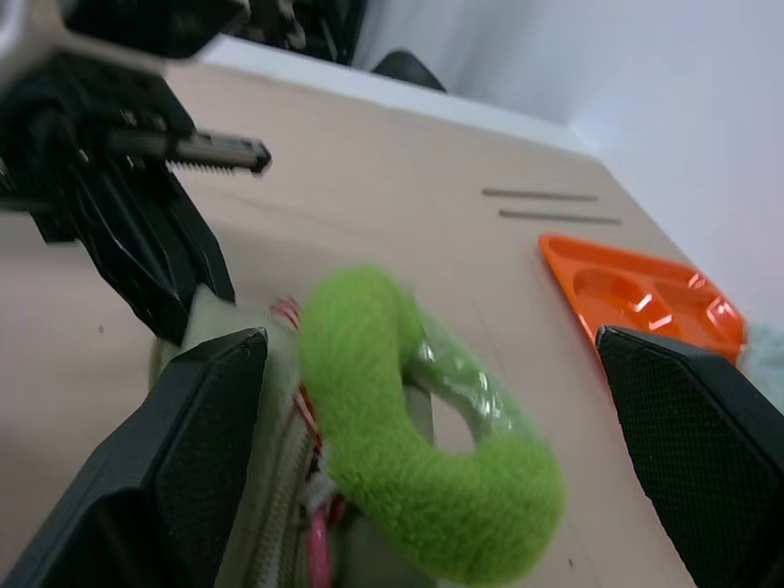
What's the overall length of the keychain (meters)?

0.064

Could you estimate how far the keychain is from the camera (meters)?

0.087

